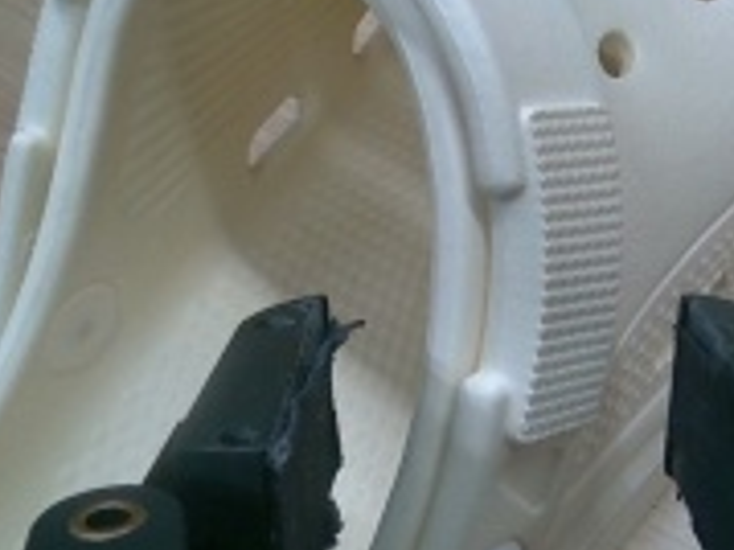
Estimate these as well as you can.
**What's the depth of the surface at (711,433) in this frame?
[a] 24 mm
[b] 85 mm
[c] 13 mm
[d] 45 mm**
b

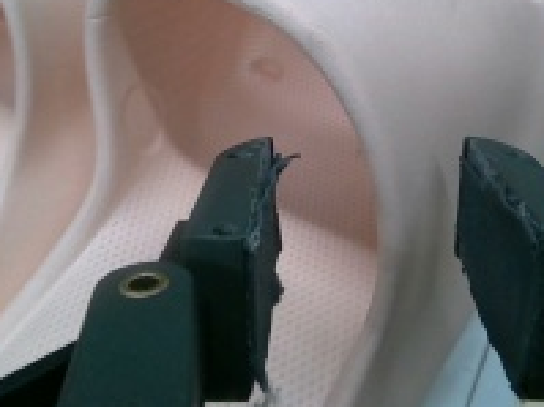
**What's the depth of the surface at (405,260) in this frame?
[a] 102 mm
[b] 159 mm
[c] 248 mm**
a

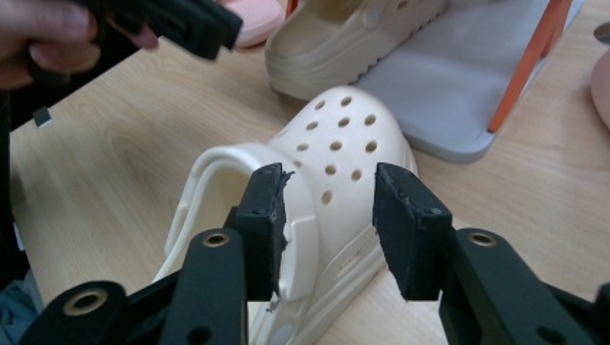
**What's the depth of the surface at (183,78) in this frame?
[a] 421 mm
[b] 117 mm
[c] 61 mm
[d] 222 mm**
a

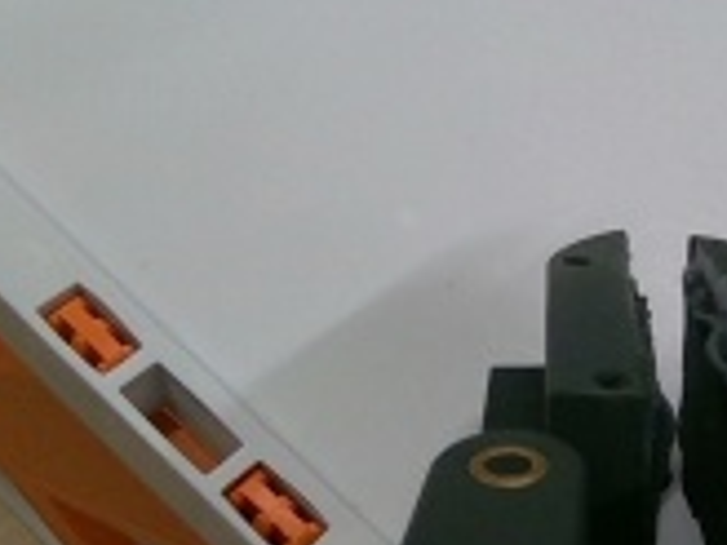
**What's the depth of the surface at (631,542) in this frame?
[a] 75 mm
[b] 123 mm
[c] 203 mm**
a

